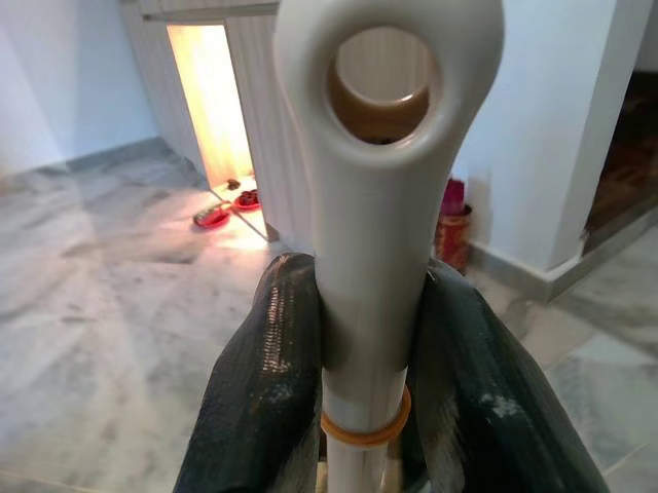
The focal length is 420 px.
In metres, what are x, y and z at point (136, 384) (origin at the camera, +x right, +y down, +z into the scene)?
(-0.496, 0.344, 1.035)

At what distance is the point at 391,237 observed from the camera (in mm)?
66

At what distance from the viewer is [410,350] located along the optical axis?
8.8 cm

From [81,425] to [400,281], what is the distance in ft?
3.720

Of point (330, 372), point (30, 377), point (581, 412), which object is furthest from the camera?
point (30, 377)

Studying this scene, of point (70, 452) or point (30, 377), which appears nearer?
point (70, 452)

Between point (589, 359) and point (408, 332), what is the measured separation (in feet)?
3.559

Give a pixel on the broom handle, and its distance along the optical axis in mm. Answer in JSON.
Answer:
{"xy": [376, 257], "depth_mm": 68}

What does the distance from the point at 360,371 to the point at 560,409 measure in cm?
3.7

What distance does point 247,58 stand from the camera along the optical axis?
1.110m

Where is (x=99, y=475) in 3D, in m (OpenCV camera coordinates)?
(-0.484, 0.468, 0.852)

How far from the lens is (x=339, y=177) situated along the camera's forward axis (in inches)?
2.43

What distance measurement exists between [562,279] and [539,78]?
52.8cm

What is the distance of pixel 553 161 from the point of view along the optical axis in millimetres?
966

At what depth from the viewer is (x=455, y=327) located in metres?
0.070

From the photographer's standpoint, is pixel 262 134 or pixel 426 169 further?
pixel 262 134

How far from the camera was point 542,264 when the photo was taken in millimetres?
1097

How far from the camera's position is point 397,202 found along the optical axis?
0.062m
